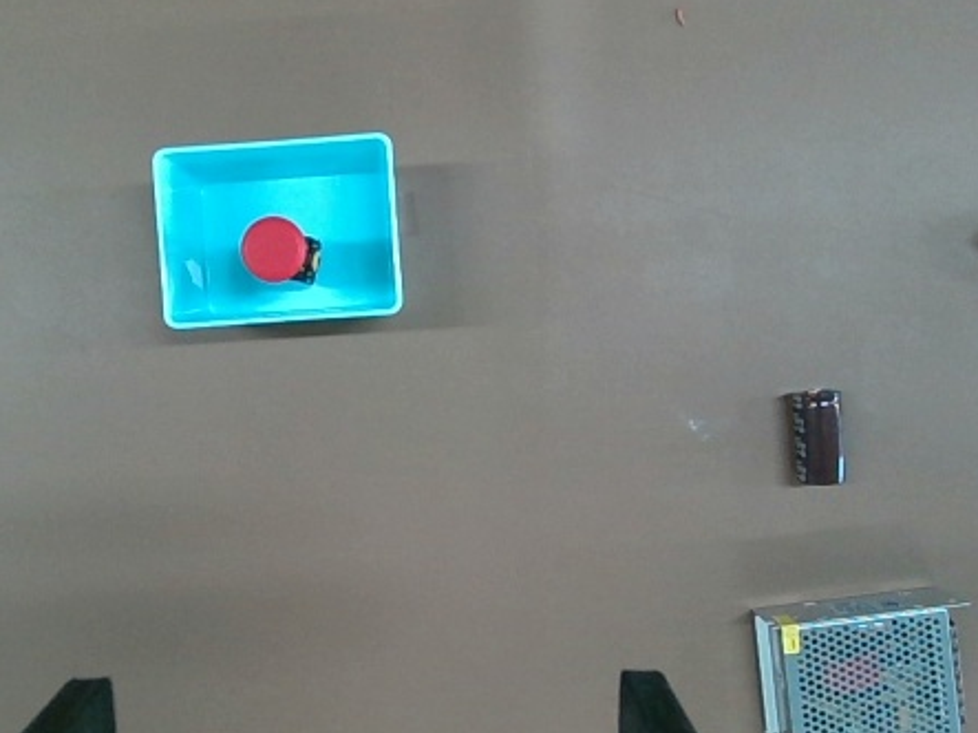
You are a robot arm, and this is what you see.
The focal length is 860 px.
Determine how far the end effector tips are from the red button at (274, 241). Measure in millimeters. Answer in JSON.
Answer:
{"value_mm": 373}
